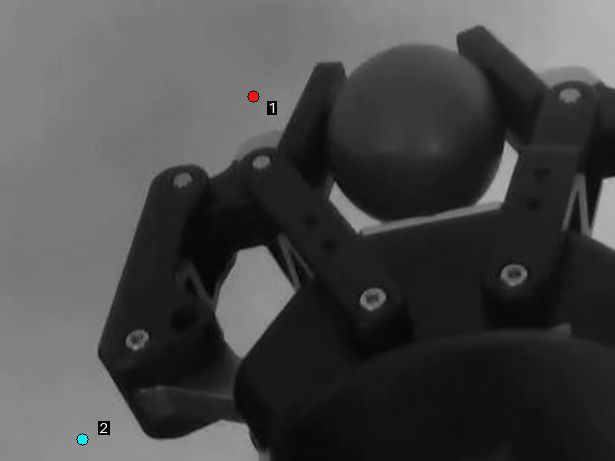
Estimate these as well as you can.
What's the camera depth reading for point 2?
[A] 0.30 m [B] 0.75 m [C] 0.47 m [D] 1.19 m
[C]
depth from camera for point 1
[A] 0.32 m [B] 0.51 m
[A]
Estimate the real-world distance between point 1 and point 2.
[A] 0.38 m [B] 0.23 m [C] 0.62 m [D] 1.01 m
[B]
